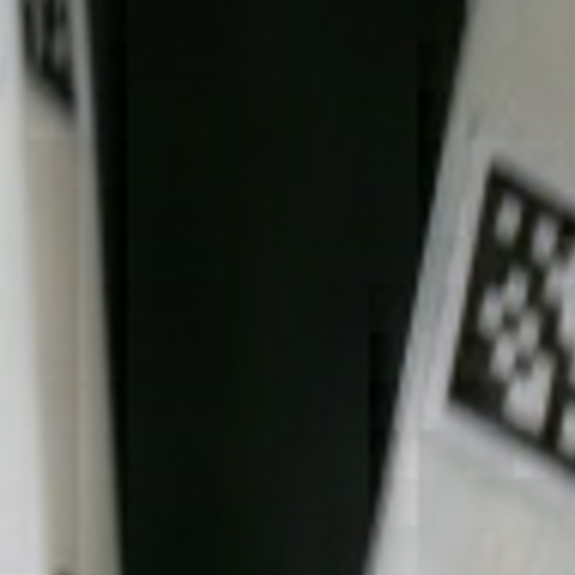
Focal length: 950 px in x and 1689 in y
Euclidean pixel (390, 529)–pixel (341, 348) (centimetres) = 3.3
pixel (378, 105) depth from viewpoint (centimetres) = 15.6
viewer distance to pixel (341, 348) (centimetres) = 15.4
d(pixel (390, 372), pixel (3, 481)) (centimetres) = 5.7
